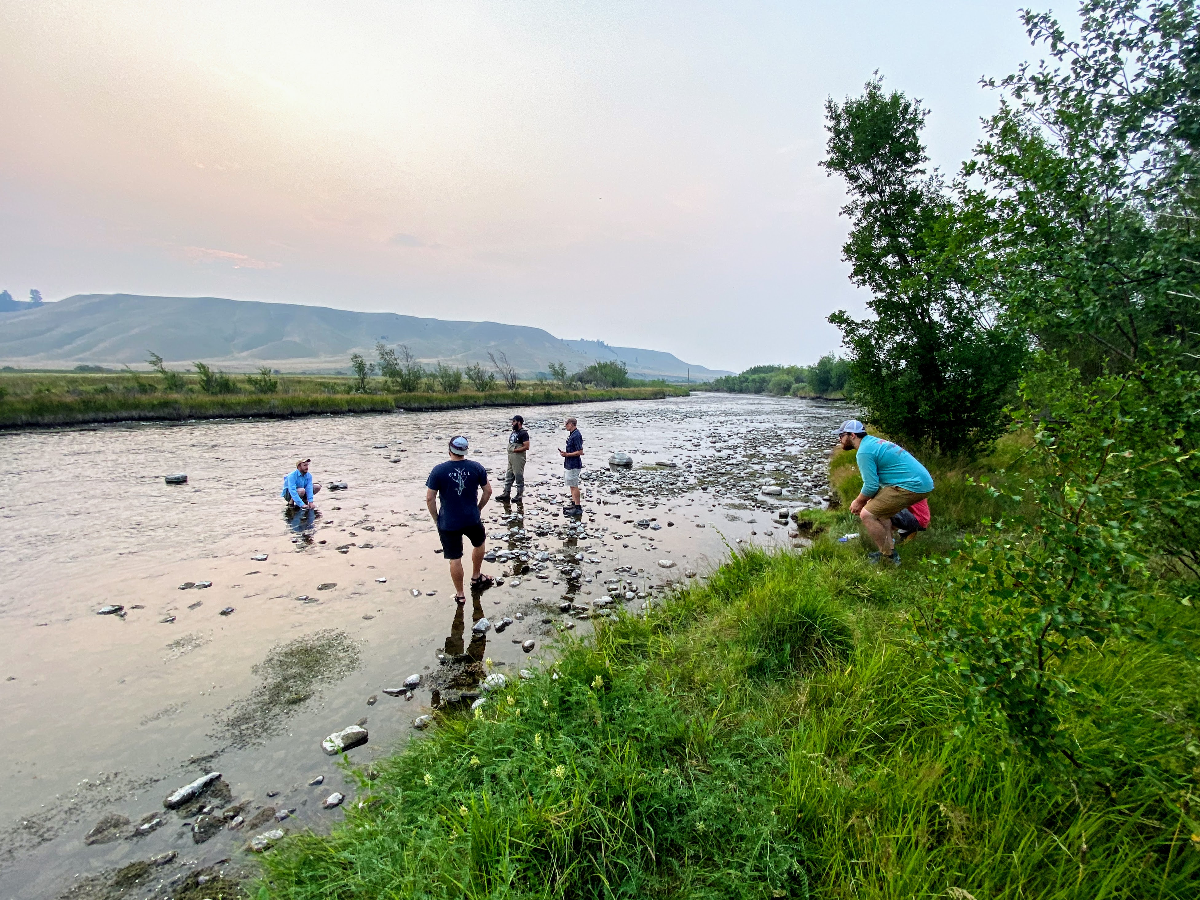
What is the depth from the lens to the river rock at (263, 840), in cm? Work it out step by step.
Edge pixels: (248, 848), (284, 832)
True size across the line of sight ≈ 34.1 cm
Size in the image = √((284 - 248)² + (848 - 832)²) = 39 px
Focal length ≈ 450 px
Distance from the camera = focal length × true size / size in the image = 450 × 34.1 / 39 = 393.5 cm
